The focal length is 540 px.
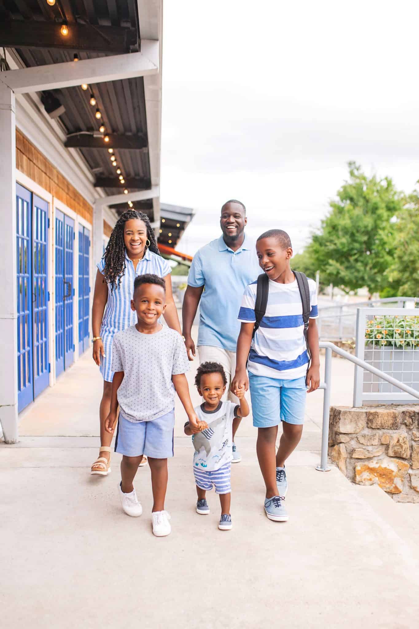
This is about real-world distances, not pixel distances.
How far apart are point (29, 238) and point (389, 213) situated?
24.5m

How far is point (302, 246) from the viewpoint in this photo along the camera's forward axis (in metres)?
35.0

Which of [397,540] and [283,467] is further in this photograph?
[283,467]

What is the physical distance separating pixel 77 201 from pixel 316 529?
24.1 feet

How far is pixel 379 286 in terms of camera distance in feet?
90.8

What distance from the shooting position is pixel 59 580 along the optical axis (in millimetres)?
2289

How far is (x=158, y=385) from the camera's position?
8.80 ft

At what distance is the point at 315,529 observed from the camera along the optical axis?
2826mm

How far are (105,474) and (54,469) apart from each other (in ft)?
1.24

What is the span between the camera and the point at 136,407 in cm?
269

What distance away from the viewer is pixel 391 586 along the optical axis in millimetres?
2330

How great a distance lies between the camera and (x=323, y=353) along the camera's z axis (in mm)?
13477

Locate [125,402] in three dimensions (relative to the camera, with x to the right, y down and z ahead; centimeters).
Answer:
(-42, 44, 271)

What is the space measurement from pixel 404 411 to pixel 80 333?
607 cm

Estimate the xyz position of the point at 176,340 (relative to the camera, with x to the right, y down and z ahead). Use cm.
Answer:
(-17, 13, 275)

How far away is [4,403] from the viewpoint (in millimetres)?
4066

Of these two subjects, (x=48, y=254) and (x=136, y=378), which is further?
(x=48, y=254)

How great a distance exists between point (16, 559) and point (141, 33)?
3618 mm

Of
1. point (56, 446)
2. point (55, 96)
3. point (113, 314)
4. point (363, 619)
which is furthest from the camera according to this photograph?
point (55, 96)

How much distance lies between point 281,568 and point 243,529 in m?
0.40

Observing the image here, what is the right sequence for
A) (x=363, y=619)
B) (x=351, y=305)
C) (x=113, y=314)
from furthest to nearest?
(x=351, y=305), (x=113, y=314), (x=363, y=619)

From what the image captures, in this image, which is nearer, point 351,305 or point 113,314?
point 113,314

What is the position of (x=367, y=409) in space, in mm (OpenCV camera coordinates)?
(1418, 855, 4852)
